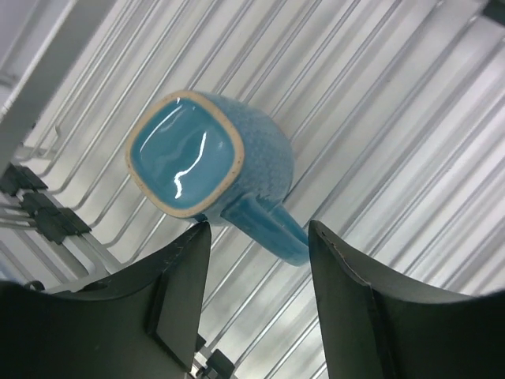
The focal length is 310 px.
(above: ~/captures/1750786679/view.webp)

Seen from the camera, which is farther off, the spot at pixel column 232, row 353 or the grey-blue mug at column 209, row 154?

The spot at pixel column 232, row 353 is further.

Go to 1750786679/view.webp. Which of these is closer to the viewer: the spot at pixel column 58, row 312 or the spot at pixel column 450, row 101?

Closer: the spot at pixel column 58, row 312

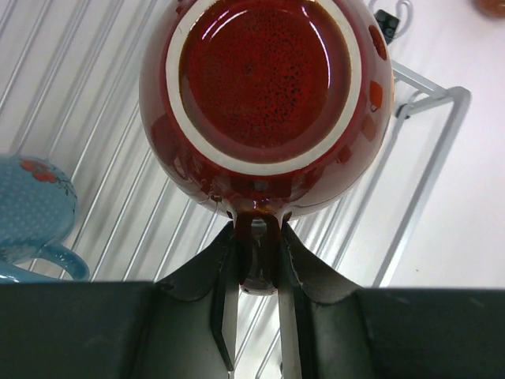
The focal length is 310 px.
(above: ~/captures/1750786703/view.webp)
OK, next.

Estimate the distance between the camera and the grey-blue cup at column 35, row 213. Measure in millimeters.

I'd say 198mm.

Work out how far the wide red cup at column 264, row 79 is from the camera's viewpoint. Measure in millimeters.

Somewhere near 101mm.

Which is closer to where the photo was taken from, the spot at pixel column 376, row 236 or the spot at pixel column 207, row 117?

Looks like the spot at pixel column 207, row 117.

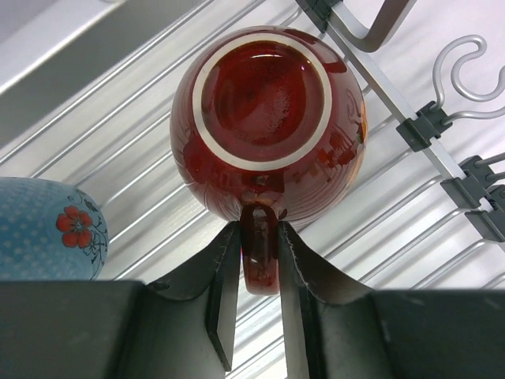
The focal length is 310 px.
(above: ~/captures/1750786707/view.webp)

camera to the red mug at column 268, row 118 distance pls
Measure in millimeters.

The depth is 127mm.

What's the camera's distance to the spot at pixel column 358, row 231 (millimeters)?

Its depth is about 237mm.

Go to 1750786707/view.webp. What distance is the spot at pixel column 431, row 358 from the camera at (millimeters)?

Its depth is about 29mm.

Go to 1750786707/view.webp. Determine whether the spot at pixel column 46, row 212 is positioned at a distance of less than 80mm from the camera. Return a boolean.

False

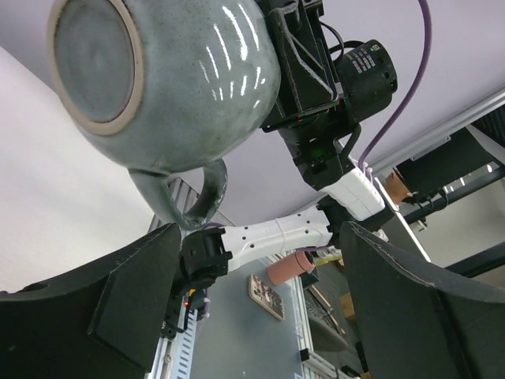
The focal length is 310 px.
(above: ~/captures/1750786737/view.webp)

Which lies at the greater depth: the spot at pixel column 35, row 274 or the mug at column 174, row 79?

Probably the spot at pixel column 35, row 274.

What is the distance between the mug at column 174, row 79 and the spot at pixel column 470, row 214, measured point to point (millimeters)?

The distance is about 5182mm.

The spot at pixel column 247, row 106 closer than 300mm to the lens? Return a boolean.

True

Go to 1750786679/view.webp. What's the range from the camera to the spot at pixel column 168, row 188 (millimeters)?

About 133mm.

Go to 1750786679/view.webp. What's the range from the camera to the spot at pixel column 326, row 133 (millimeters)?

The camera is 262mm from the spot at pixel column 326, row 133.

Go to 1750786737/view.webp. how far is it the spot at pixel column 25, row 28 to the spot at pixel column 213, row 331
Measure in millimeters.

About 694mm.

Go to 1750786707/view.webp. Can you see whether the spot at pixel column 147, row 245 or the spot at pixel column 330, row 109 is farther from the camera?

The spot at pixel column 147, row 245, it's more distant.

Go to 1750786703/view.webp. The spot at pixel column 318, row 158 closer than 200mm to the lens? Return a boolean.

True

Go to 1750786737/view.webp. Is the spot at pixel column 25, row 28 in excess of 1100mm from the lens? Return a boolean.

False

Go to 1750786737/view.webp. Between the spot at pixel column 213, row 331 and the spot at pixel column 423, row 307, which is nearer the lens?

Going with the spot at pixel column 423, row 307.

